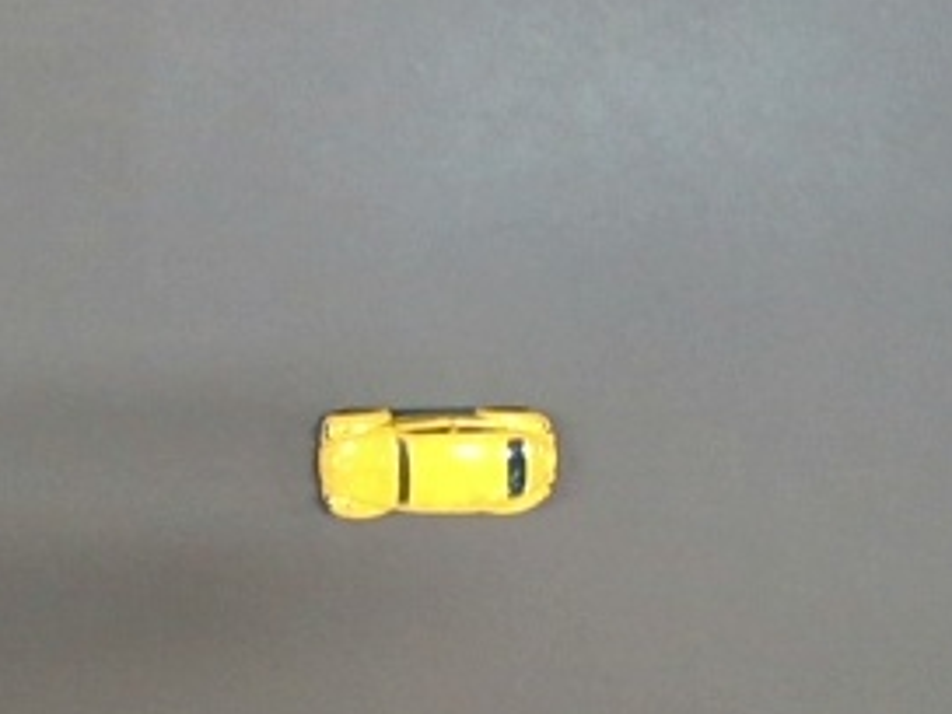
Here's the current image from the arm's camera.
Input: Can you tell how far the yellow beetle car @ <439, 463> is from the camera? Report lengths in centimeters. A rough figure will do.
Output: 60 centimeters.
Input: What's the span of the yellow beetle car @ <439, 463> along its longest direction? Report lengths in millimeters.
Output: 109 millimeters.
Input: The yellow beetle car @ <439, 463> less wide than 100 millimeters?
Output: Yes.
